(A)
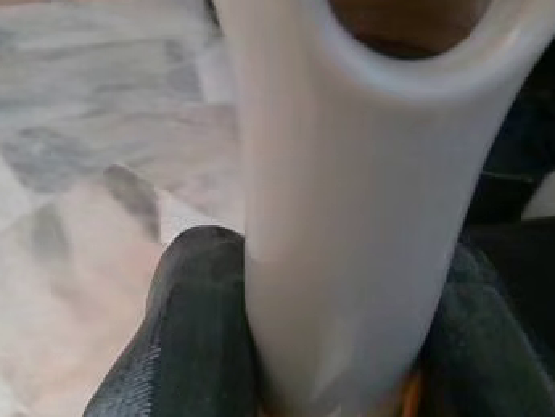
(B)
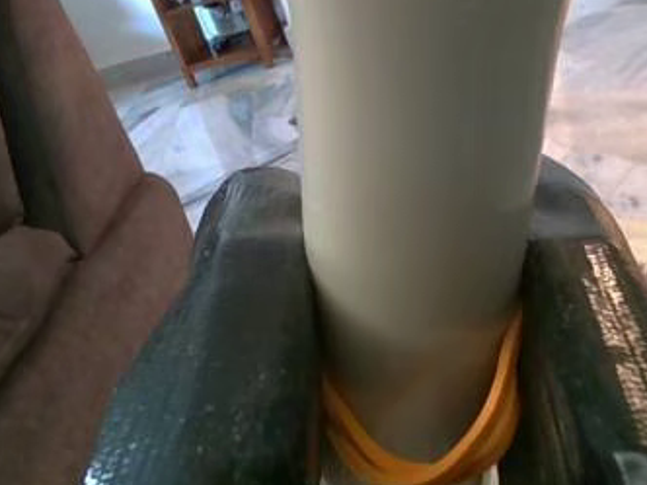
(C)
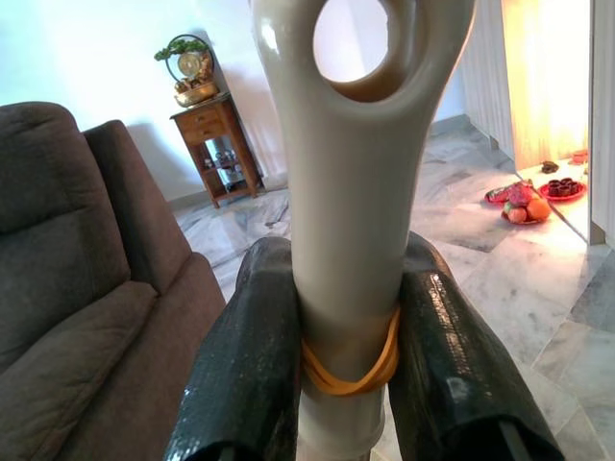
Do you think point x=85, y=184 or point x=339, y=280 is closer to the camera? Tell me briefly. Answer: point x=339, y=280
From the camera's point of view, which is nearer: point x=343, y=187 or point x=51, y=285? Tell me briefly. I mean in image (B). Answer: point x=343, y=187
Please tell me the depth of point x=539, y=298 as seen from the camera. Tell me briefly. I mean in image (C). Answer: Roughly 115.0 centimetres.
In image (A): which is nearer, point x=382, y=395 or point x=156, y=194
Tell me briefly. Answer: Pretty sure it's point x=382, y=395.
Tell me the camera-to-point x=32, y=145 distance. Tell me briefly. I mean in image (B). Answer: About 90.2 centimetres.
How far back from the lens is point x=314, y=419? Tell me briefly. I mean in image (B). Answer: Point x=314, y=419 sits about 6.3 centimetres away.
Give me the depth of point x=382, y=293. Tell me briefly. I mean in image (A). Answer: It's 6.1 centimetres away.
